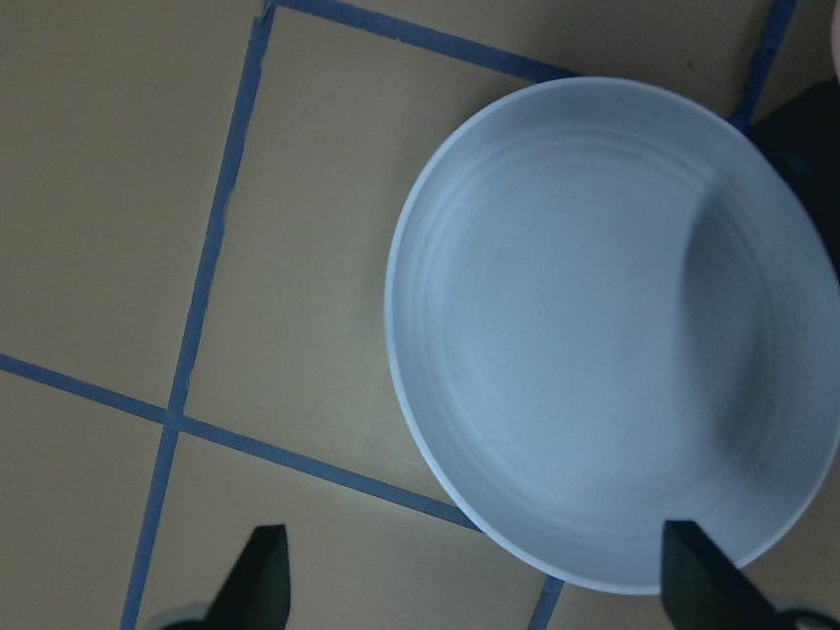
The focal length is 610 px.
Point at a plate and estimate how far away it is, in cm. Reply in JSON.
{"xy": [613, 302], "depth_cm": 29.0}
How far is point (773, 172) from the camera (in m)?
0.252
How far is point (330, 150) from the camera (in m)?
0.310
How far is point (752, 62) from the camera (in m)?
0.281
